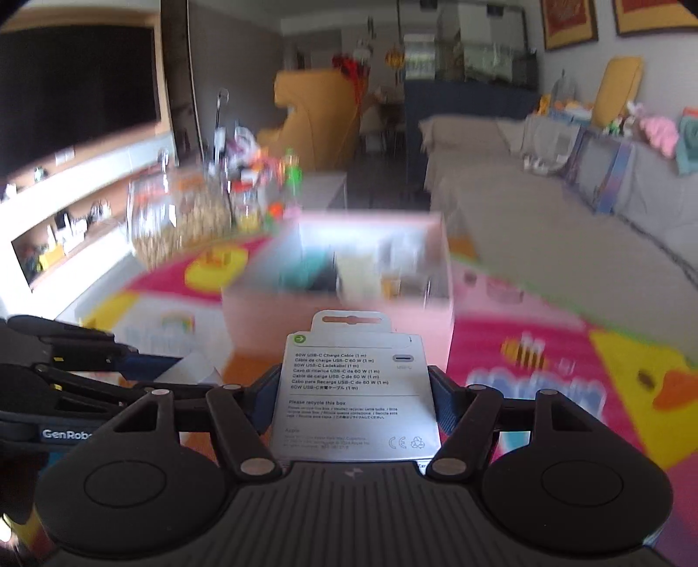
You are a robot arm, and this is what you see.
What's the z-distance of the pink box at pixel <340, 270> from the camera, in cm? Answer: 35 centimeters from the camera.
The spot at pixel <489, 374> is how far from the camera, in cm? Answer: Looks like 26 centimeters.
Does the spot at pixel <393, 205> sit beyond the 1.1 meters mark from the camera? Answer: yes
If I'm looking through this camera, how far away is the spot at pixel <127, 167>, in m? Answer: 1.89 meters, roughly.
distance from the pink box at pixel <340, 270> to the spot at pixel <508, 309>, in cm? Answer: ~19 centimeters
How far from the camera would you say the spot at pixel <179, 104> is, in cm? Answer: Estimated at 231 centimeters.
